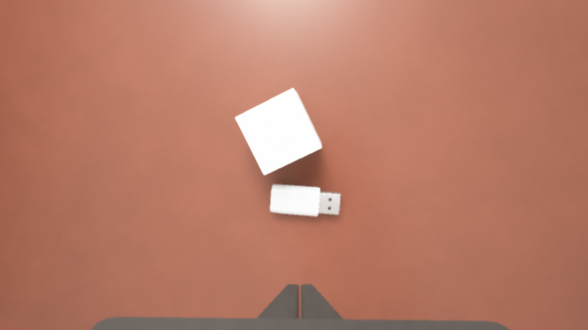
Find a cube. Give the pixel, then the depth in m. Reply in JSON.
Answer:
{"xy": [279, 131], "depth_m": 0.160}

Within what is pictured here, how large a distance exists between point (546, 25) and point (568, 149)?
0.069 m

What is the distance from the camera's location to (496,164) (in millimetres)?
185

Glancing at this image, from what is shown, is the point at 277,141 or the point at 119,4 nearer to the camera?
the point at 277,141

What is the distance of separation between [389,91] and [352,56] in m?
0.028

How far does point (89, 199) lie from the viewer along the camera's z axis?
20.6 cm

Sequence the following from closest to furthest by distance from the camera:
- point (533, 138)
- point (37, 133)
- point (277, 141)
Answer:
point (277, 141), point (533, 138), point (37, 133)

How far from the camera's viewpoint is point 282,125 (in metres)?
0.159

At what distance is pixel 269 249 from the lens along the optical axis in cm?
20.3

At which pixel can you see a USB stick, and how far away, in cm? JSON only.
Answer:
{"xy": [303, 201], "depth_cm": 18.7}

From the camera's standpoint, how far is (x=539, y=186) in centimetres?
18.5

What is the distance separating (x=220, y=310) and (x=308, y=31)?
179mm

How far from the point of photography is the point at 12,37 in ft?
0.639

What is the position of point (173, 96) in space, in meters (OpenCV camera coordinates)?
(-0.071, -0.040, 0.193)

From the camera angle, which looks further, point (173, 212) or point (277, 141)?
point (173, 212)

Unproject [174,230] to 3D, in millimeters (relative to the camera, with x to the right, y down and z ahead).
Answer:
(-75, 41, 205)

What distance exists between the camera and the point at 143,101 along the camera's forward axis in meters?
0.195

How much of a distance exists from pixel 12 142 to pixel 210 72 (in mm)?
135

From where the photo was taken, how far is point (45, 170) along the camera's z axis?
206 mm
